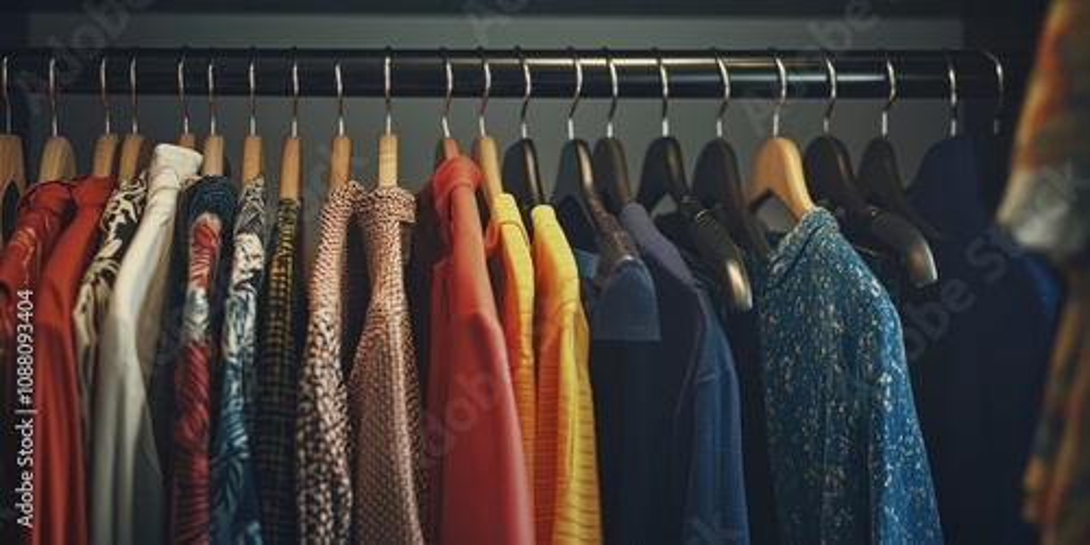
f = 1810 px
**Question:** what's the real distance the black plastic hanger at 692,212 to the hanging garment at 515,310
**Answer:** About 0.34 m apart.

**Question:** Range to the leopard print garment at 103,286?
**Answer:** The camera is 2.19 m from the leopard print garment at 103,286.

